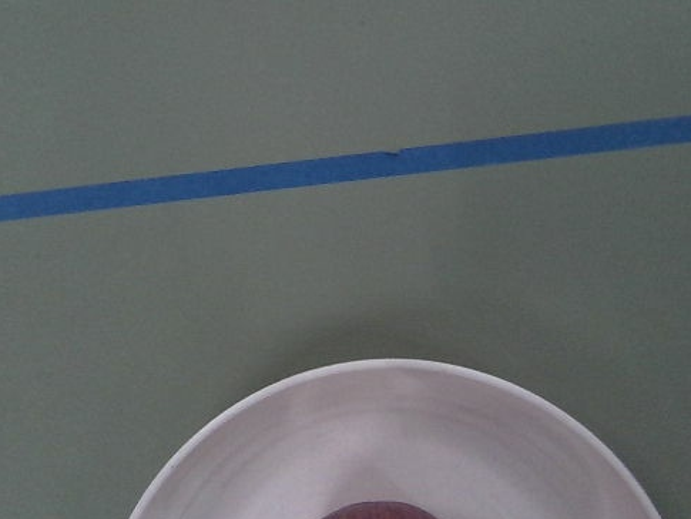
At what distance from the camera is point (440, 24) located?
25.5 cm

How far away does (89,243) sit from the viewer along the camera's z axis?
0.818 feet

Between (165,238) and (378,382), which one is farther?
(165,238)

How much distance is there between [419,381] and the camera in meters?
0.227

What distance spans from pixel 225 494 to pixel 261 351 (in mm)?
53

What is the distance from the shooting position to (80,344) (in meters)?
0.247

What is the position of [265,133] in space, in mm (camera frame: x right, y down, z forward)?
(-30, -48, 252)

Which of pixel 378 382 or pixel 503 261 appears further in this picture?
pixel 503 261

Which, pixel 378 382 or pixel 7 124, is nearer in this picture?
pixel 378 382

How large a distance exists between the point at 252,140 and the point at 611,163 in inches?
5.30

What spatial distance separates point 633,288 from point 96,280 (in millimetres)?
201

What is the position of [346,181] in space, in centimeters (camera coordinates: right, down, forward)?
(0.0, -2.9, 25.1)

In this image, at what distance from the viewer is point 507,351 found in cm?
24.7

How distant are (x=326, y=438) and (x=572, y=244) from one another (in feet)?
0.378

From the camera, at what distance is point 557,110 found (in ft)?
0.829

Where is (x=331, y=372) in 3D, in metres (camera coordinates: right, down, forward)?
(-0.005, 0.039, 0.224)

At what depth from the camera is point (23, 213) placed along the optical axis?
0.820 feet

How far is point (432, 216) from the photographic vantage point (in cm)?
25.0

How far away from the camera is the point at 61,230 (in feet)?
0.819

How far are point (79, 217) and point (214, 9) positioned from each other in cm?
9.5

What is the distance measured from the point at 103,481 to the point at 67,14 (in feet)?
0.590
